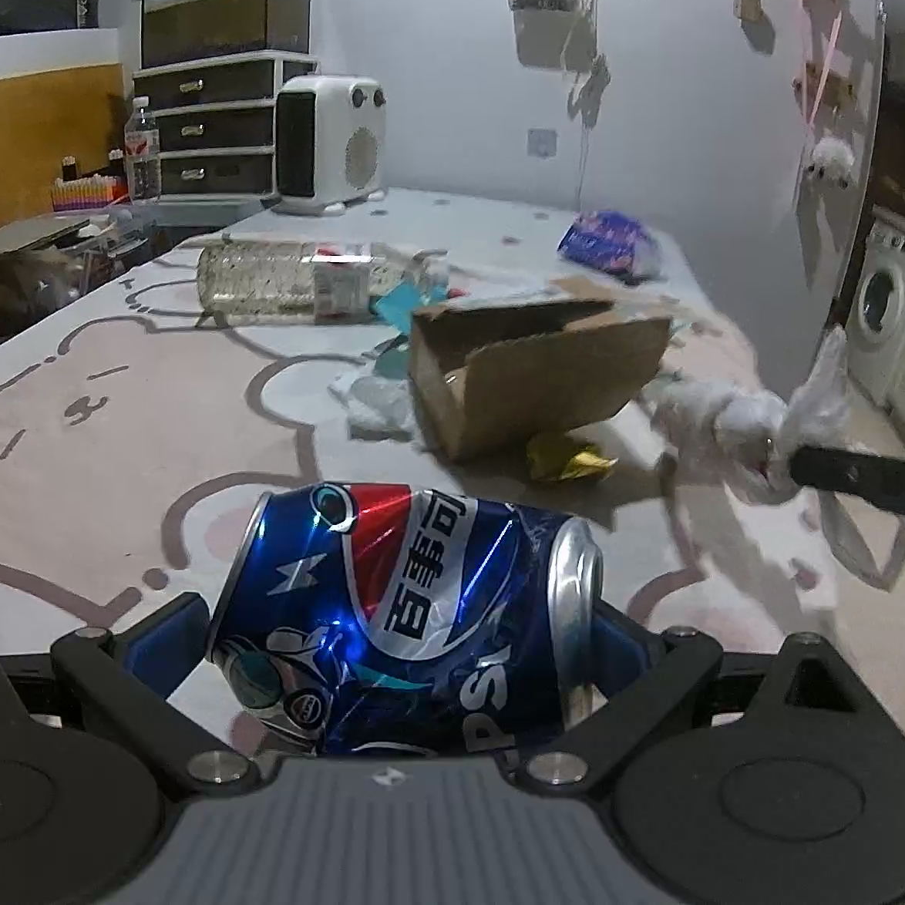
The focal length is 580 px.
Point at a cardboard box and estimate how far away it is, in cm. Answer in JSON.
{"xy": [536, 374], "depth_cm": 29.6}
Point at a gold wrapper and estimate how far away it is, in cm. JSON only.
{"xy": [566, 460], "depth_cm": 30.1}
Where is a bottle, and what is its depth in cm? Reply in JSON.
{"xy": [295, 283], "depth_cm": 48.9}
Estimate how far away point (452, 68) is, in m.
0.925
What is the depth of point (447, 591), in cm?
12.2
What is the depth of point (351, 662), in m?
0.124
